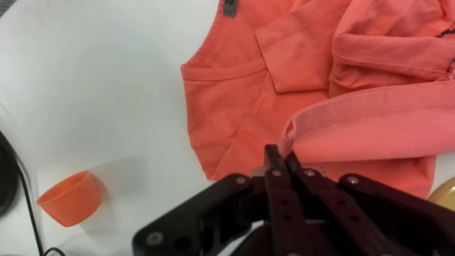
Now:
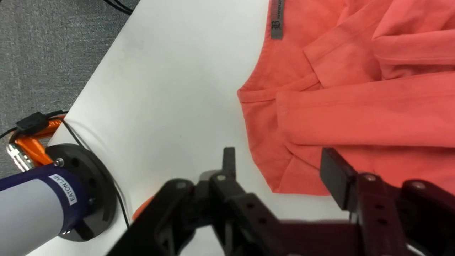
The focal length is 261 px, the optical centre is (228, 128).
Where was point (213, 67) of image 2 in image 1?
[156, 36]
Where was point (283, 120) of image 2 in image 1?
[226, 103]
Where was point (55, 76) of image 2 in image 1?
out of view
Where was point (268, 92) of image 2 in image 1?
[214, 72]
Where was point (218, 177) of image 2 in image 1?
on the gripper
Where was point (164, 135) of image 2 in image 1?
[88, 107]
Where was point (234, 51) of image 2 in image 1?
[181, 22]
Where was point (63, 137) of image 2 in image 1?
out of view
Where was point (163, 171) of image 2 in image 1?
[81, 150]
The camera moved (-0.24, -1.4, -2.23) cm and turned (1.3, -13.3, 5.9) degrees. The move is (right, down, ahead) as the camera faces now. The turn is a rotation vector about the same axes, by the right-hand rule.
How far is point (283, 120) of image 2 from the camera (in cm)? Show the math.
In image 1: (226, 103)
Lens distortion: small
Corrected for the turn = (226, 103) rotated by (-1.3, 13.3, -5.9) degrees = (285, 106)
Disparity in y = 106 - 120 = -14 px
Pixels from centre = 106 - 128 = -22 px
Depth = (focal length * move down - pixels from centre * move ahead) / disparity = (261 * (-1.4) - (-22) * (-2.23)) / (-14) = (-365.4 - 49.06) / (-14) = -414.46 / (-14) = 29.6 cm
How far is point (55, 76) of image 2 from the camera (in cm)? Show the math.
In image 1: out of view, so can't triangulate
Depth by eye ~ 139.9 cm
